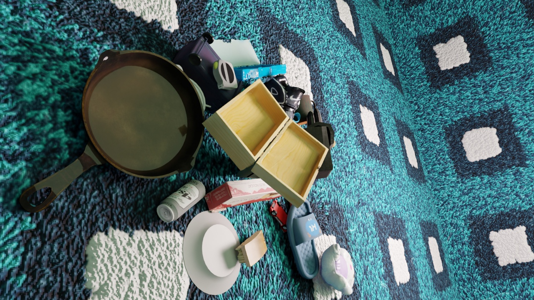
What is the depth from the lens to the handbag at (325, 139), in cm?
113.6
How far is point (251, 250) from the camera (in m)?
0.842
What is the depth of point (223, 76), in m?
0.838
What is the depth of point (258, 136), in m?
0.800
